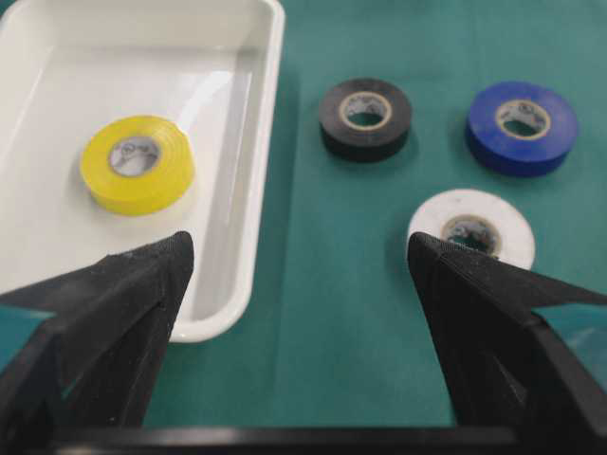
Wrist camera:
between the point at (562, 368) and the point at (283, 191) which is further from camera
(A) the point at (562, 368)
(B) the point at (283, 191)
(B)

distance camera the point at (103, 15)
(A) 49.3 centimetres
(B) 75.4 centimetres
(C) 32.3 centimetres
(A)

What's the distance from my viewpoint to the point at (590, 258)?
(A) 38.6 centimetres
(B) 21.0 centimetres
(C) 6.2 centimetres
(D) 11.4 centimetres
(A)

